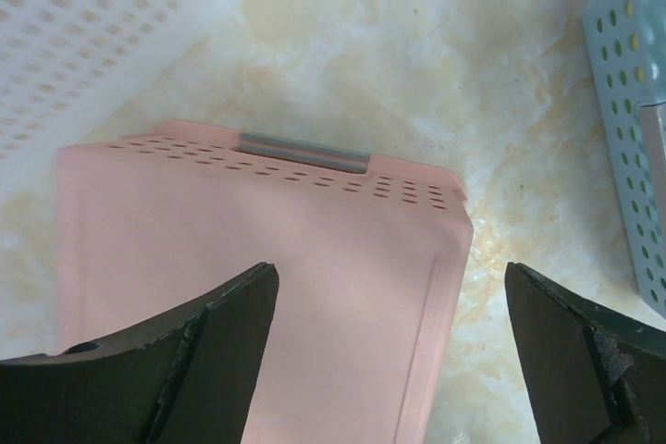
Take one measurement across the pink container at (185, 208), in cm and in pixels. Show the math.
True size ≈ 18.1 cm
Edge pixels: (60, 254), (451, 324)
Size in the image = √((451 − 60)² + (324 − 254)²) = 397 px
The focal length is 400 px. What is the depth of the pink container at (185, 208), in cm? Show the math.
Distance from the camera = focal length × true size / size in the image = 400 × 18.1 / 397 = 18.2 cm
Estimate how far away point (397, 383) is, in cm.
19.3
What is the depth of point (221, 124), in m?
0.25
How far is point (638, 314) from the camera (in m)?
0.27
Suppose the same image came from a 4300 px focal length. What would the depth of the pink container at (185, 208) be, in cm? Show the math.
Distance from the camera = focal length × true size / size in the image = 4300 × 18.1 / 397 = 196.0 cm
